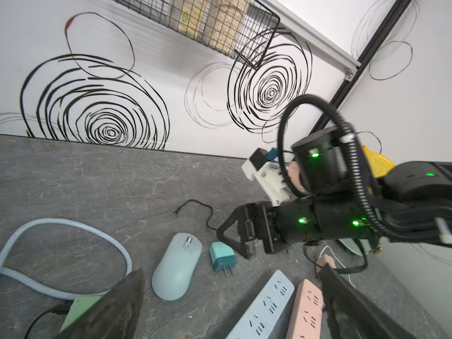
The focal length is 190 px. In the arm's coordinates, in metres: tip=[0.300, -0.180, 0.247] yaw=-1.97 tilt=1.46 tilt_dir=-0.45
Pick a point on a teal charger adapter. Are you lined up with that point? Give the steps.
Teal charger adapter: pixel (222, 253)
Where the gripper would land, going straight down: below the image
Error right in the image ≈ 0.077 m
Error up in the image ≈ 0.168 m
Image right, in the arm's axes = (cos(yaw), sin(yaw)) = (cos(-1.97), sin(-1.97)) = (-0.389, -0.921)
Image up, in the arm's axes = (-sin(yaw), cos(yaw)) = (0.921, -0.389)
Move = error right × image right + error up × image up = 0.077 × (-0.389, -0.921) + 0.168 × (0.921, -0.389) = (0.125, -0.136) m
New position = tip + move = (0.300, -0.180) + (0.125, -0.136) = (0.425, -0.316) m
Distance to move = √(0.125² + (-0.136)²) = 0.185 m
Lined up (within 0.02 m)? 0.185 ≥ 0.02, so no
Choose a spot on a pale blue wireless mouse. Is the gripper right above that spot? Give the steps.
Pale blue wireless mouse: pixel (173, 273)
Where the gripper would land, going straight down: below the image
Error right in the image ≈ -0.004 m
Error up in the image ≈ 0.113 m
Image right, in the arm's axes = (cos(yaw), sin(yaw)) = (cos(-1.97), sin(-1.97)) = (-0.389, -0.921)
Image up, in the arm's axes = (-sin(yaw), cos(yaw)) = (0.921, -0.389)
Move = error right × image right + error up × image up = -0.004 × (-0.389, -0.921) + 0.113 × (0.921, -0.389) = (0.106, -0.040) m
New position = tip + move = (0.300, -0.180) + (0.106, -0.040) = (0.406, -0.220) m
Distance to move = √(0.106² + (-0.040)²) = 0.113 m
Lined up (within 0.02 m)? 0.113 ≥ 0.02, so no
